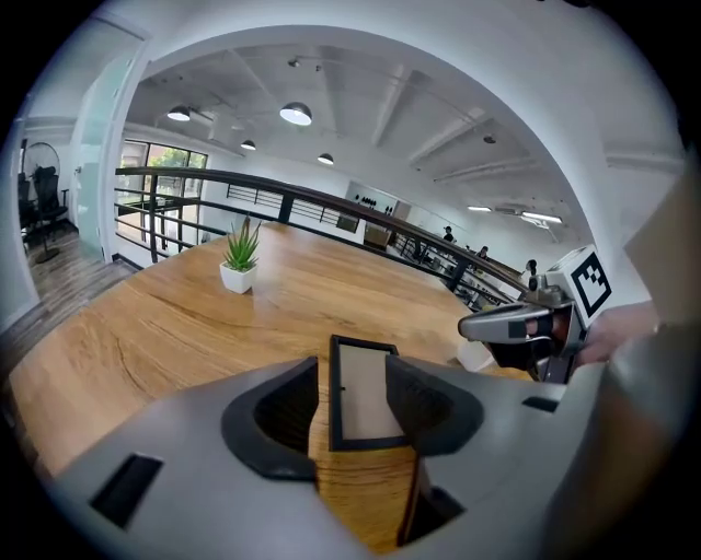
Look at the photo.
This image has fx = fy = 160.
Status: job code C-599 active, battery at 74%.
How much farther than the point at [475, 364] is the point at [385, 173] from the camera (feet)?
15.1 ft
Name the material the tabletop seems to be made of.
Wood, or a wood-look surface
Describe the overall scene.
A gripper reaches over a wooden table holding a dark-framed rectangular object and a small green plant in a white pot. A hand and another gripper-like device with a black-and-white marker are on the right. Behind the table, a dark railing overlooks a bright open room with hanging lamps.
Between the point at [385, 173] and the dark railing near [288, 207], how far is it (feet)?
17.0 ft
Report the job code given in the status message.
C-599
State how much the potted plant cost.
Can't tell from the photo
